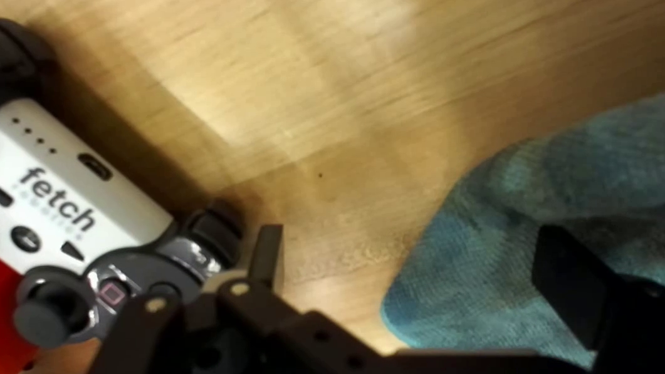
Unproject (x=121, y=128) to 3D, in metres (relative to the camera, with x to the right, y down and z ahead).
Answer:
(-0.079, -0.022, 0.172)

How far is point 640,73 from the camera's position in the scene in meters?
0.14

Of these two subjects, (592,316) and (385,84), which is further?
(385,84)

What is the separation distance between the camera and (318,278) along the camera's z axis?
7.50 inches

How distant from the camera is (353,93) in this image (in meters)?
0.15

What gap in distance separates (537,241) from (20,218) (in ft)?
0.56

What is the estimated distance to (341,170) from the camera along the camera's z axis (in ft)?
0.54

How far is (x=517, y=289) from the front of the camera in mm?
166

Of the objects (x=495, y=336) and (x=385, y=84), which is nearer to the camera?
(x=385, y=84)

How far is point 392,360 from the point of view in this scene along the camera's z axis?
8.4 centimetres

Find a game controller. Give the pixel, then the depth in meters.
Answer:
(62,185), 0.140 meters

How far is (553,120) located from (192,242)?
121 millimetres

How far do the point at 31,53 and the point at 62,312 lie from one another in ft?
0.27

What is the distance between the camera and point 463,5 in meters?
0.14

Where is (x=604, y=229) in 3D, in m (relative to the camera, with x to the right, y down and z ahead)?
(0.088, 0.014, 0.150)

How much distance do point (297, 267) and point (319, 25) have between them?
0.10 metres

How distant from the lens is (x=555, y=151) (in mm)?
132

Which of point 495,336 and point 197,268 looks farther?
point 495,336
